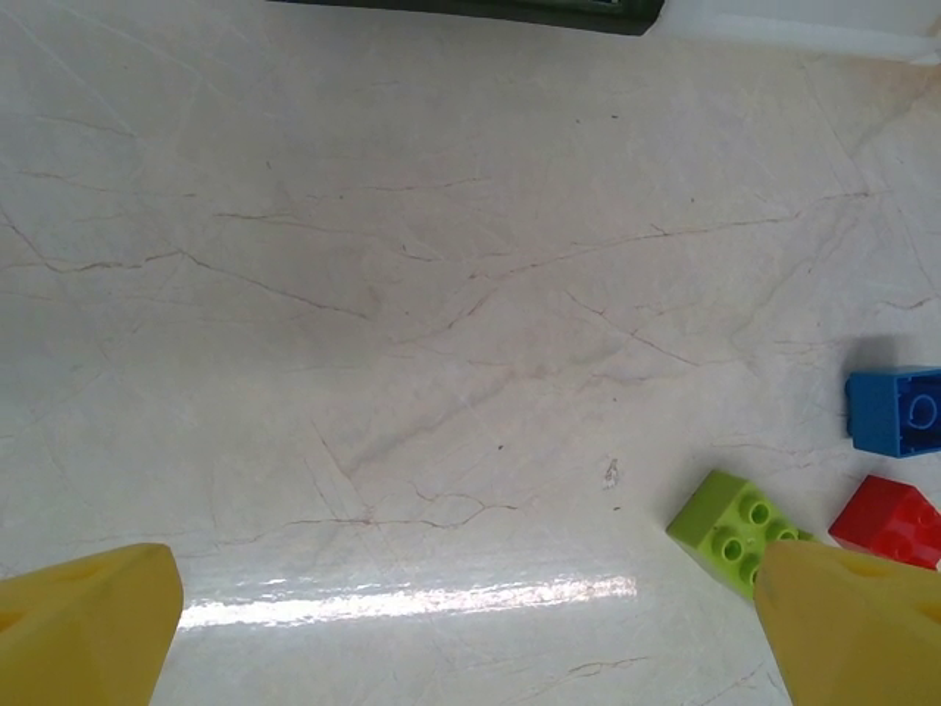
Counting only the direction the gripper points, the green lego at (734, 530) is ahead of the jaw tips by 8.6 cm.
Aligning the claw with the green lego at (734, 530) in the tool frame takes 9.5 cm right and 7.2 cm down.
